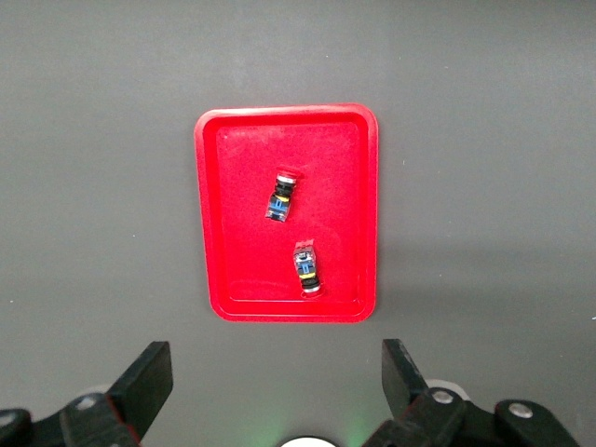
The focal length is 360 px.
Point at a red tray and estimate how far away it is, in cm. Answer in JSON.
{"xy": [326, 143], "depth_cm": 54.0}
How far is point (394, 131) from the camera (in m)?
0.530
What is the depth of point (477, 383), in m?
0.612
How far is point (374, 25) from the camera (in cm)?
49.9
